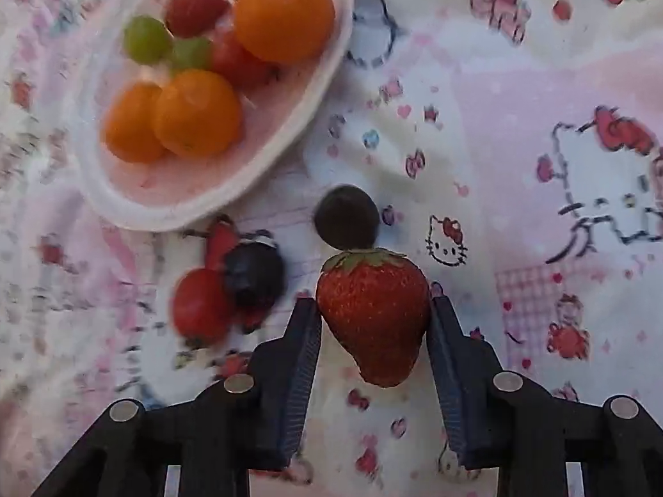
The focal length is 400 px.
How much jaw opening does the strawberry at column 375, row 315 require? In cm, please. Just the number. 3.2
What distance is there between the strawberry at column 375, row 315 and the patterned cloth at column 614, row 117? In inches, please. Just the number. 4.3
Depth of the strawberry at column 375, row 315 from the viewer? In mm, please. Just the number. 108
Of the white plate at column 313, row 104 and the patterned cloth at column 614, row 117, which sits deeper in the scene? white plate
